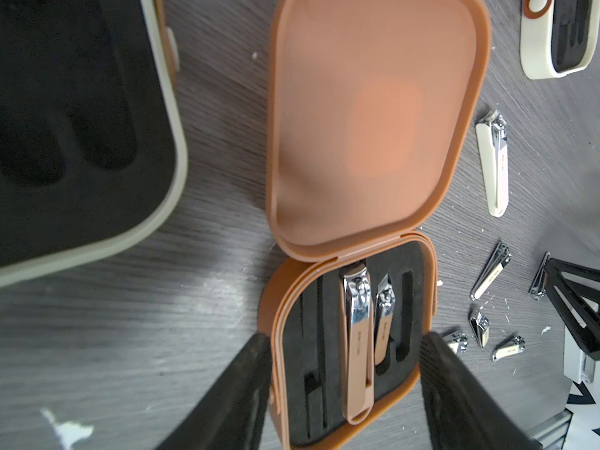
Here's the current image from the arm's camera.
Query: If y counts upward from the bottom of the image, does min(y of the lid at (381, 35), y of the brown-handled clipper at (356, 286)) equal the y of the lid at (381, 35)?
Options: yes | no
Result: no
Query: After turning the picture upside down, would the lid at (381, 35) end up nearer the top edge than the brown-handled clipper at (356, 286)?
Options: yes | no
Result: no
